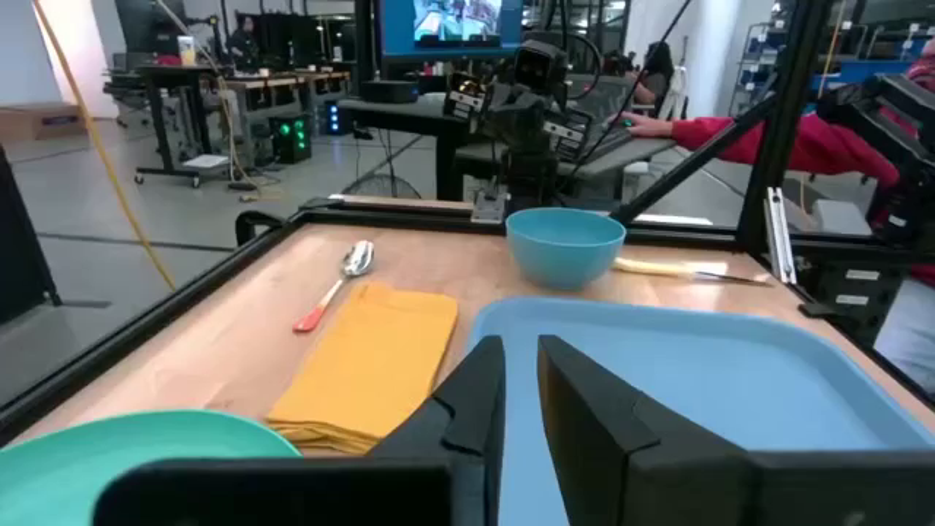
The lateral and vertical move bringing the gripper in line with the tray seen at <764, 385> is 265 millimeters right and 198 millimeters down.
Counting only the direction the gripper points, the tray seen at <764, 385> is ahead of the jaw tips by 282 millimeters.
